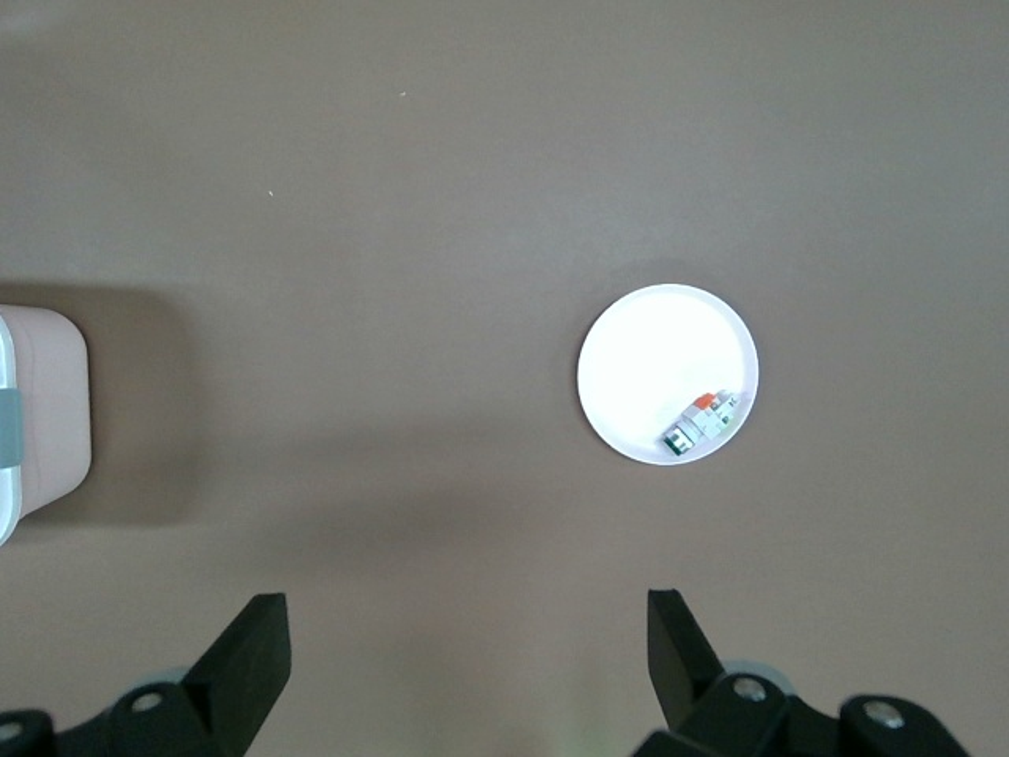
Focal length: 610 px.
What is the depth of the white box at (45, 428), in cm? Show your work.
Actual size ≈ 18.6 cm
Edges: (45, 309), (45, 503)
Size in pixels = 503 − 309 = 194 px
Depth = focal length × actual size ÷ size in pixels = 610 × 18.6 ÷ 194 = 58.5 cm
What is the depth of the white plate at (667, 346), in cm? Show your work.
Actual size ≈ 18.4 cm
Edges: (667, 284), (667, 464)
Size in pixels = 464 − 284 = 180 px
Depth = focal length × actual size ÷ size in pixels = 610 × 18.4 ÷ 180 = 62.4 cm
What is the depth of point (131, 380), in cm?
64.0
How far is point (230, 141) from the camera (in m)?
0.614
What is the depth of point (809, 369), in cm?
63.6
